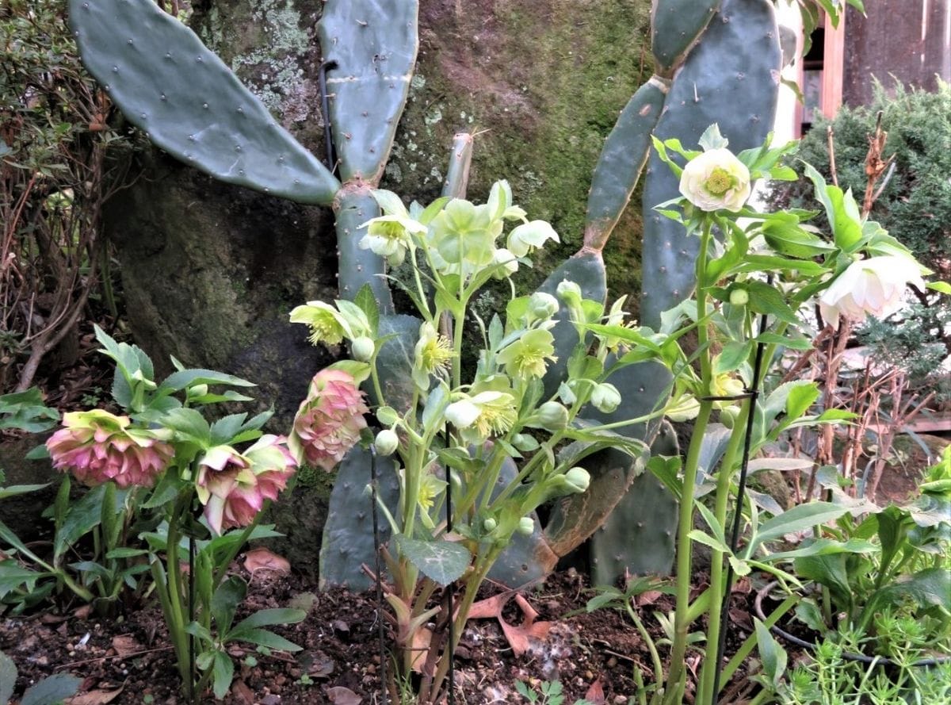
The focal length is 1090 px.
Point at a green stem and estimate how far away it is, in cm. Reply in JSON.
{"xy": [647, 641], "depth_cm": 76.3}
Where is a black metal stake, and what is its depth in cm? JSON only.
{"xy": [327, 114], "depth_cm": 87.1}
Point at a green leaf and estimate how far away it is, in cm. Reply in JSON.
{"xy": [798, 520], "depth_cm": 66.3}
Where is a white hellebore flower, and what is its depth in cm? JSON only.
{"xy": [869, 289], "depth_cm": 56.4}
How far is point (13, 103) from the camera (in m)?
0.876
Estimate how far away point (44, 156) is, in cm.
87.4
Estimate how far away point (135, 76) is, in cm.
82.5
